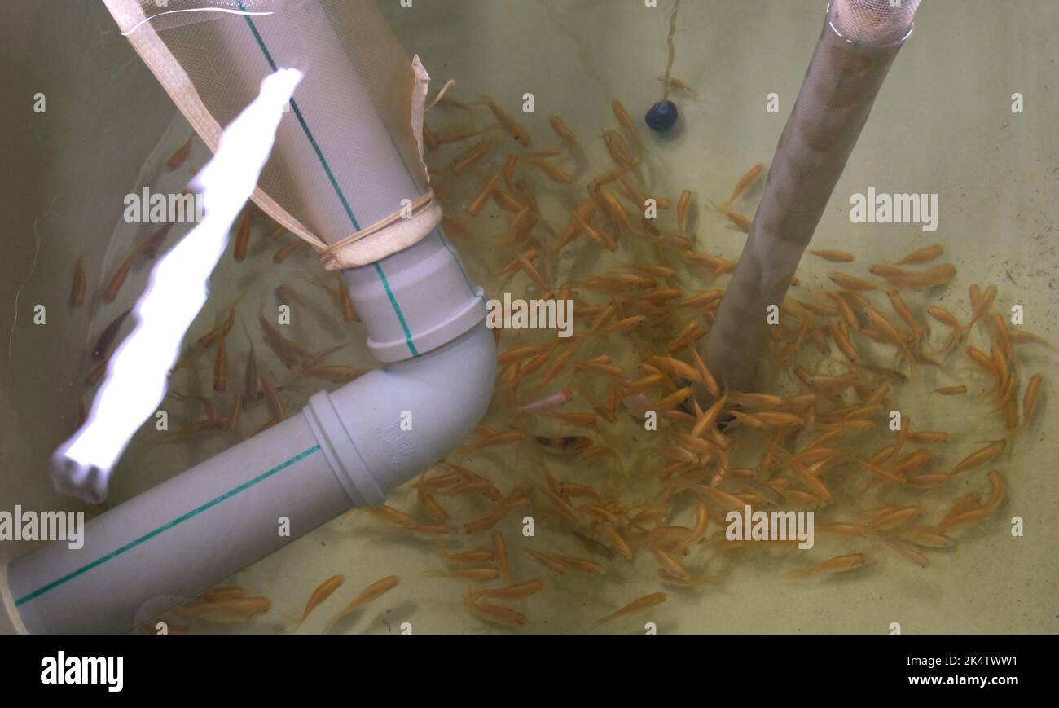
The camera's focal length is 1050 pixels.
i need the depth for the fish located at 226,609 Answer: 0.942 m
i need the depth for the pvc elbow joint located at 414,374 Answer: 0.817 m
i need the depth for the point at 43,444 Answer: 0.882 m
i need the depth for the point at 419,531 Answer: 0.980 m
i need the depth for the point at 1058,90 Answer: 1.151 m
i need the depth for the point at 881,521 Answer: 0.982 m
